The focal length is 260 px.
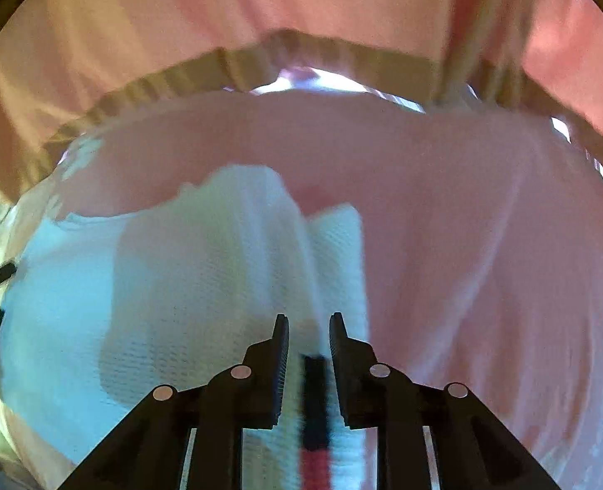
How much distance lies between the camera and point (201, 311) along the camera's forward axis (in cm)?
14.9

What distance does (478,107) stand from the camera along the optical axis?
0.232m

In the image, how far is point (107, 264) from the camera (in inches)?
7.29

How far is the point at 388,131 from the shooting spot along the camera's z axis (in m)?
0.229

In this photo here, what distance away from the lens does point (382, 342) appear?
0.142 meters

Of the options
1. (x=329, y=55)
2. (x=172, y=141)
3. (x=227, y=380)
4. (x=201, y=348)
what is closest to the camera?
(x=227, y=380)

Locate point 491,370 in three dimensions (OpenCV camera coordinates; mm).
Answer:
(125, 81, 120)

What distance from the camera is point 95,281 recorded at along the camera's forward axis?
0.178 meters

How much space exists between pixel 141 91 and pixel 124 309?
1.081 feet

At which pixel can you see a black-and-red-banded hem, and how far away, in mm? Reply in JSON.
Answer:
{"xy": [316, 416], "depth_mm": 100}

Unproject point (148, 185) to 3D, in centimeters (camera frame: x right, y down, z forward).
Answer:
(-16.9, -6.8, 24.3)

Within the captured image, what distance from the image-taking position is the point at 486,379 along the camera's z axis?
118mm

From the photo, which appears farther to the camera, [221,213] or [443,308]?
[221,213]

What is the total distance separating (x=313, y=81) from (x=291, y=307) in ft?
0.954

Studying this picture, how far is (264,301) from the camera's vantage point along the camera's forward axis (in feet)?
0.463

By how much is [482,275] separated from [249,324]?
16.1 centimetres

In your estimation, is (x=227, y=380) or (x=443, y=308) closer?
(x=227, y=380)

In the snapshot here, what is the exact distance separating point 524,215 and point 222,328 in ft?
0.854
